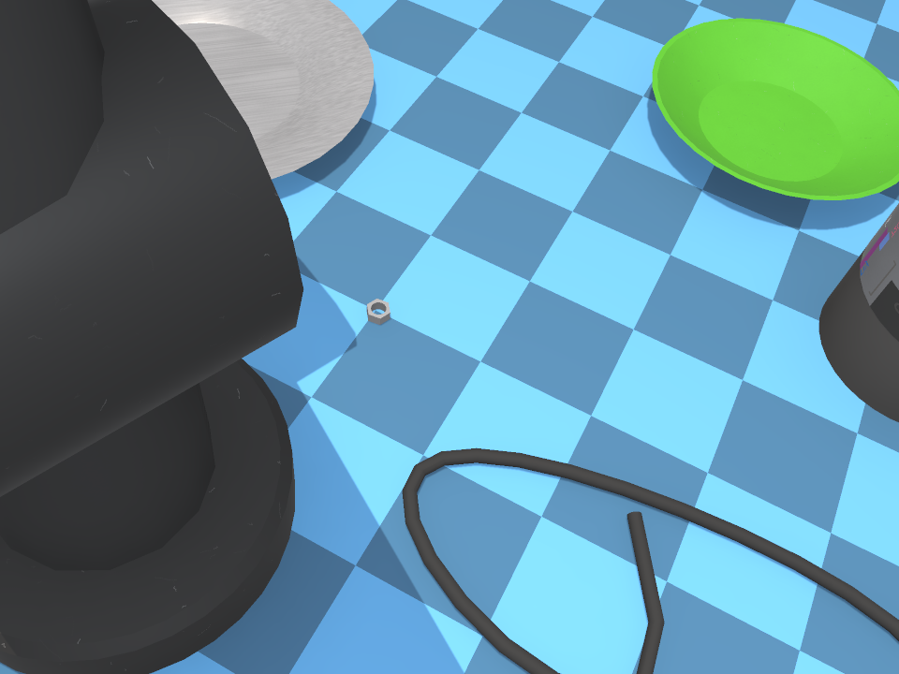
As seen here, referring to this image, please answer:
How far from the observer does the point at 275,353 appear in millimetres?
373

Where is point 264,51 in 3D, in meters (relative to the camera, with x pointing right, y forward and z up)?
(-0.101, 0.479, 0.156)

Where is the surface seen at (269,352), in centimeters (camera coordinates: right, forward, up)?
(-7.7, 37.3, -0.7)

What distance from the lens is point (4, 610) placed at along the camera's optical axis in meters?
0.268

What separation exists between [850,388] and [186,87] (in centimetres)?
32.3

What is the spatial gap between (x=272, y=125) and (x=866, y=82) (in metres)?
0.332

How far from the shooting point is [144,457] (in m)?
0.242

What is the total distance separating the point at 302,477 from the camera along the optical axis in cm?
34.1

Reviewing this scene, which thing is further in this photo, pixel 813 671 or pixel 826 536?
pixel 826 536

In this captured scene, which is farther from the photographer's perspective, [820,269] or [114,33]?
[820,269]

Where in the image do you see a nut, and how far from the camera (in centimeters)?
(379,306), 39.0 centimeters

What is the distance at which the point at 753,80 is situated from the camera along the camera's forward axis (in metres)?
0.510

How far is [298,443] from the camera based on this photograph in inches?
13.77

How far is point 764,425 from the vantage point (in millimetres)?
378

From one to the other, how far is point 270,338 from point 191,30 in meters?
0.321

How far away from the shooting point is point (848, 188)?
1.461 feet

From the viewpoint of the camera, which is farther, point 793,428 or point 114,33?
point 793,428

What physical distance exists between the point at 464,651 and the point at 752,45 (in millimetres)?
386
